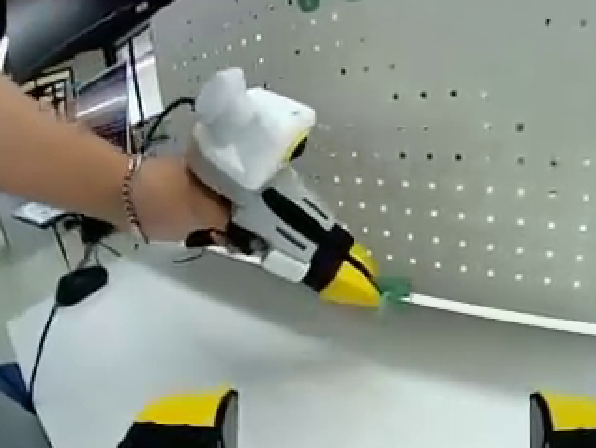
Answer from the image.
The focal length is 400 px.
Prompt: How much distance lies between the surface at [304, 107] and the desk at [392, 443], point to point in cm? Round it. Don't use digits.
Response: twenty-four centimetres

Prompt: Measure how far the pegboard at [542, 105] and the surface at [349, 167] are from each other. Measure in cm. Round it. Don't use digits.
Response: nineteen centimetres

Prompt: Which of the pegboard at [542, 105] and the surface at [349, 167] is at the front, depth-wise?
Response: the pegboard at [542, 105]

Prompt: At what distance from the camera does the surface at [177, 124] appear in cm? Round it. Don't use digits.
Response: fifty-six centimetres

Prompt: Could you estimate how far the desk at [392, 443] is from the camera in cm? Round it. Don't use digits.
Response: twenty-four centimetres

